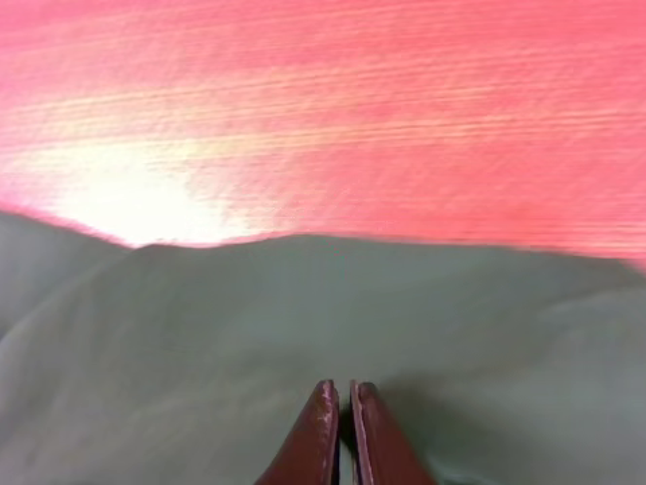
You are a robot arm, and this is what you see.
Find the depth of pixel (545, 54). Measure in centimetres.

15.5 cm

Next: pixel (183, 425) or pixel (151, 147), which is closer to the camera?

Pixel (183, 425)

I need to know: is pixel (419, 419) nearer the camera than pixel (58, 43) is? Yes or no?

Yes

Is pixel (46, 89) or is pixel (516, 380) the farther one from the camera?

Pixel (46, 89)

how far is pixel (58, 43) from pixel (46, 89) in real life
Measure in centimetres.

2.5 cm

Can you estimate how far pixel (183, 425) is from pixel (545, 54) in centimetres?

19.7 cm

